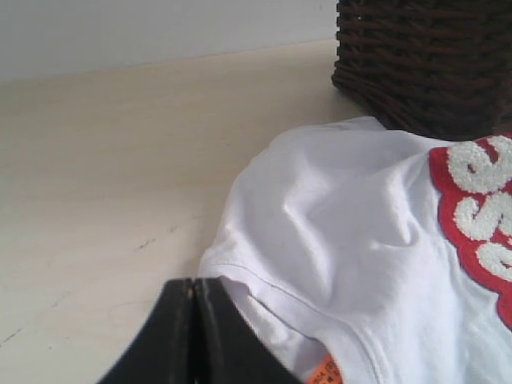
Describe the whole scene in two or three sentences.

A light wooden surface fills much of the view, with its left side mostly bare. On the right, a white piece of fabric with a scalloped red and white decoration is bunched up in front of a dark brown woven item, and a bit of something orange peeks out from under the fabric. The black tip of a gripper reaches in from the bottom.

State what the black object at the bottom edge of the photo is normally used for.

Gripping and picking things up

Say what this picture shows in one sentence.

A crumpled white cloth with a red and white patch lies on a pale wooden surface beside a dark brown woven object, with a black gripper at the bottom edge.

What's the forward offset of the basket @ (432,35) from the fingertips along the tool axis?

Along where the gripper points, the separation between its tips and the basket @ (432,35) is 30cm.

